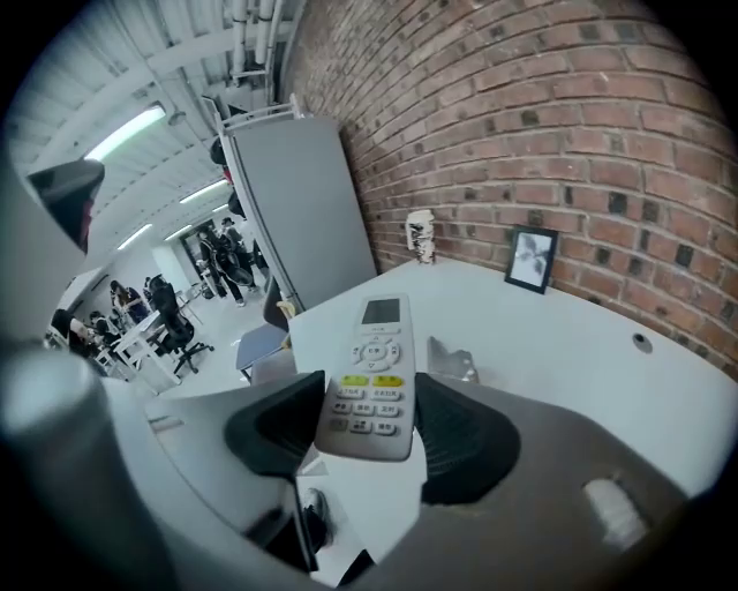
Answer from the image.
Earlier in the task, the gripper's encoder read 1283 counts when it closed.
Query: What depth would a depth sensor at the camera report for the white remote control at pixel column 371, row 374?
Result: 9.1 cm
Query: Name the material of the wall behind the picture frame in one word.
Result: brick
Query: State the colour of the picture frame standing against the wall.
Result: black
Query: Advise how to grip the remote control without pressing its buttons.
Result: hold it by its sides
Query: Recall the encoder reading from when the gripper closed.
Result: 1283 counts
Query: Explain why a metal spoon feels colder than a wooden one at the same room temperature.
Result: Metal conducts heat away from your hand faster than wood does.
